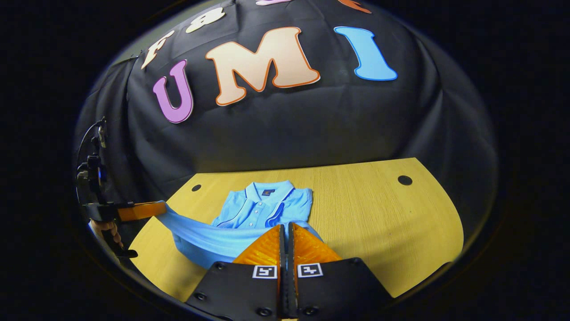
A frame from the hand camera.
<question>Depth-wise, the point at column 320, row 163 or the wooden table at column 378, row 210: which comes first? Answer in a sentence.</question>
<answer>That would be the wooden table at column 378, row 210.</answer>
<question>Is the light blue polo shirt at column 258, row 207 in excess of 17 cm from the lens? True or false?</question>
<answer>True</answer>
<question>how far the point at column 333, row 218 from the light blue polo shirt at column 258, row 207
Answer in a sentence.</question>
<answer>I'd say 21.1 cm.</answer>
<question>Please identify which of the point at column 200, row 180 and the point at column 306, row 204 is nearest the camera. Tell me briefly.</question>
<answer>The point at column 306, row 204, it seems.</answer>
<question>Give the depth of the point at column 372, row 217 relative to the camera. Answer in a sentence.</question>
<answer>The depth is 27.2 cm.</answer>
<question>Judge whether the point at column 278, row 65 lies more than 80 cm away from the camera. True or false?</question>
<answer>False</answer>
